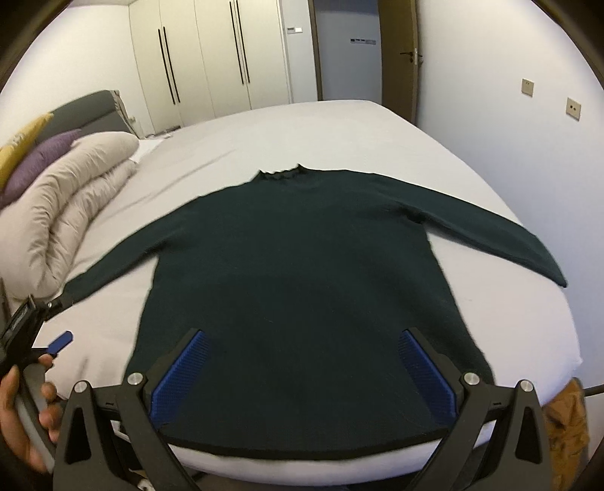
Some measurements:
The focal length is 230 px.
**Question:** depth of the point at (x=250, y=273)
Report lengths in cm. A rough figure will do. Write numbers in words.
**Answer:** thirty-two centimetres

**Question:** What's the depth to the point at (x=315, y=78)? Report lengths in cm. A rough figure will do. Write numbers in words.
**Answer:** two hundred twenty-one centimetres

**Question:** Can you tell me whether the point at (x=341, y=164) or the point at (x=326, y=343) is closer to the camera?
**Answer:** the point at (x=326, y=343)

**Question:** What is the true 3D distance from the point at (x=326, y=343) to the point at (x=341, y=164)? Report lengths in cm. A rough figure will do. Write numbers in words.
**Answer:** forty-six centimetres

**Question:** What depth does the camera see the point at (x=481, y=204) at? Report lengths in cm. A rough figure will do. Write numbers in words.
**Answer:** thirty-nine centimetres

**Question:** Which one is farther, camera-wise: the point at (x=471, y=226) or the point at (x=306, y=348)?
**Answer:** the point at (x=471, y=226)

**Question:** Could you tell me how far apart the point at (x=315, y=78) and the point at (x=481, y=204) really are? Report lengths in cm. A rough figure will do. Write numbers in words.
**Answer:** two hundred eighty-two centimetres

